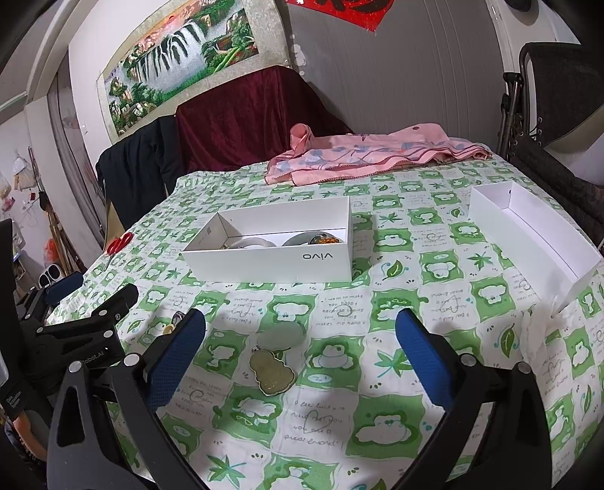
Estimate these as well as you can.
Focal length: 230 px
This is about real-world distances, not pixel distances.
Straight-line distance, point [211, 224] to point [487, 313]? Tell me briefly.
Answer: The Euclidean distance from point [211, 224] to point [487, 313] measures 33 centimetres.
Let me know the depth of point [125, 150]. Tell me briefly.
Answer: By my estimate, point [125, 150] is 78 centimetres from the camera.
From where this photo was taken, how far away is point [463, 342]? Answer in a sentence.
Answer: Relative to the camera, point [463, 342] sits at a depth of 13 centimetres.
From point [456, 114], how far is point [171, 378]? Tell me briefly.
Answer: Going straight from point [456, 114] to point [171, 378] covers 92 centimetres.
How far from the camera would you say point [482, 161] is? Tell me briefly.
Answer: The camera sees point [482, 161] at a depth of 38 centimetres.
Camera-to-point [456, 114] range? Tell me briefly.
Answer: In camera coordinates, point [456, 114] has a depth of 57 centimetres.
